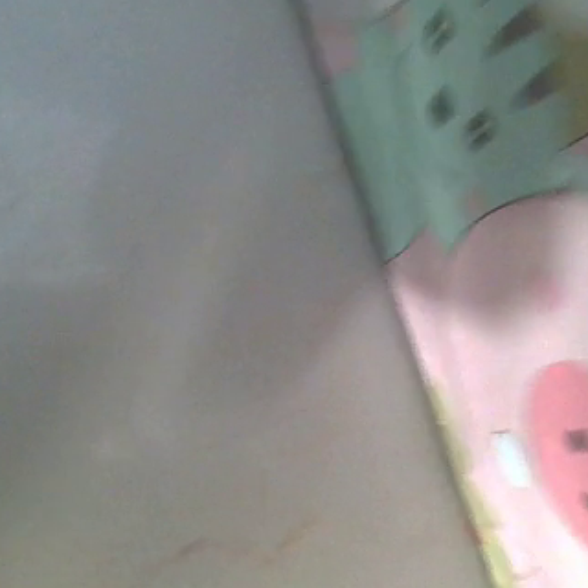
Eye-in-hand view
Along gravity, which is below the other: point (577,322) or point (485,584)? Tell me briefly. The one that's lower is point (485,584).
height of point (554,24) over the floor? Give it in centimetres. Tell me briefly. Measured up from the floor, point (554,24) is at 4.1 cm.
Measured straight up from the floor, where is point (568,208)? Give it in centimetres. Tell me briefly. Point (568,208) is 3.9 cm above the floor.
